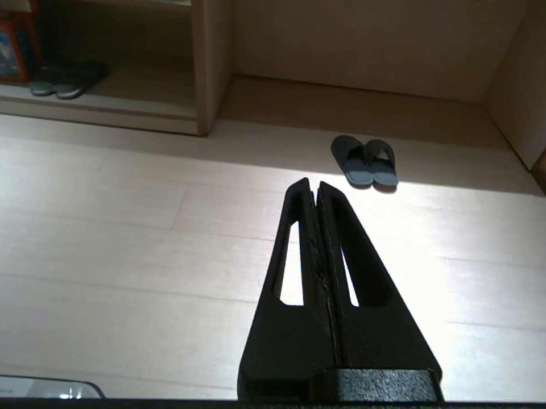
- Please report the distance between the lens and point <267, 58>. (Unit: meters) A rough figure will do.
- Looks like 1.6 meters.
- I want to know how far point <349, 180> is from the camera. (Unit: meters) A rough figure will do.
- Looks like 1.2 meters.
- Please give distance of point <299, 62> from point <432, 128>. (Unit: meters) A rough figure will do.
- Around 0.6 meters, point to point.
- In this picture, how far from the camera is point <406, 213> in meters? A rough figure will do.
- About 1.1 meters from the camera.
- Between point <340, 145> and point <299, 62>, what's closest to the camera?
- Point <340, 145>, by the look of it.
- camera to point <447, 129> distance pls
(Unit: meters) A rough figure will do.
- It's roughly 1.5 meters from the lens.
